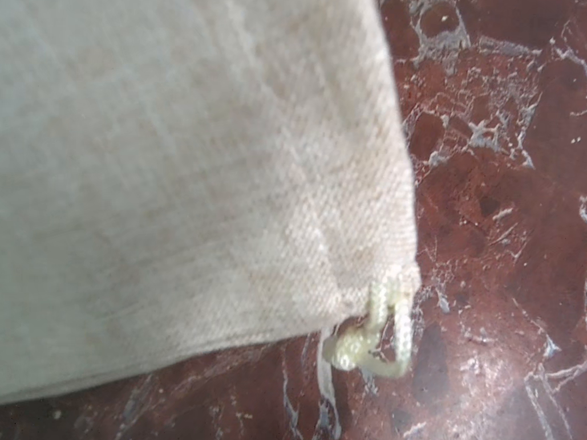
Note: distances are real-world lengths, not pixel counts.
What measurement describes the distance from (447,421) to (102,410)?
0.431ft

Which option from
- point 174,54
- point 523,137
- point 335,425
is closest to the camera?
point 174,54

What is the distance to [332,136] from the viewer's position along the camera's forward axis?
0.066m

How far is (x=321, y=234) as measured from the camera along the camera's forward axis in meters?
0.074

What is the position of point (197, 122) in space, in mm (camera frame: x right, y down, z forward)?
(-16, -15, 72)

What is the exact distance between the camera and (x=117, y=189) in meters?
0.079

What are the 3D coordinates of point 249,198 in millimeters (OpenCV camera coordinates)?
(-8, -3, 74)

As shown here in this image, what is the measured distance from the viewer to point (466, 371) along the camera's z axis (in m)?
0.142

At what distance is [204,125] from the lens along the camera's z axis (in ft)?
0.234

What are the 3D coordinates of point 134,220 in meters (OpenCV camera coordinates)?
(-0.030, 0.001, 0.081)

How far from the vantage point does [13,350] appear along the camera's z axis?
0.100 metres

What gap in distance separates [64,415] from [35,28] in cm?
13.3

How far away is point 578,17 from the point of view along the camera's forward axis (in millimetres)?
179

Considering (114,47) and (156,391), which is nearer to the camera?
(114,47)

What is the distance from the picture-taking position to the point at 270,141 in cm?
7.0

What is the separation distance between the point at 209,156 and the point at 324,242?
25mm

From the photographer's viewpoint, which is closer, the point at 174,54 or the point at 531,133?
the point at 174,54

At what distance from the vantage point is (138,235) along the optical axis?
8.2cm

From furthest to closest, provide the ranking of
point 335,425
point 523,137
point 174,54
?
point 523,137 → point 335,425 → point 174,54

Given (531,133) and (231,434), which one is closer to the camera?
(231,434)

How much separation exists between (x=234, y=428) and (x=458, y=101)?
162 mm

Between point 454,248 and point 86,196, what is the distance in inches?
5.20

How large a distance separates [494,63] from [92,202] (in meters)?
0.177
